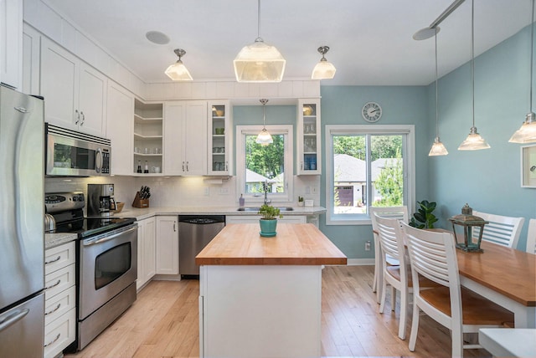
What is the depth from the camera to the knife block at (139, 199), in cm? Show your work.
Edge pixels: (139, 191), (139, 208)
Physical size across the view ~ 25.5 cm
Size in pixels = 208 - 191 = 17 px
Focal length ~ 240 px
Distance = focal length * physical size / size in pixels = 240 * 25.5 / 17 = 360.0 cm
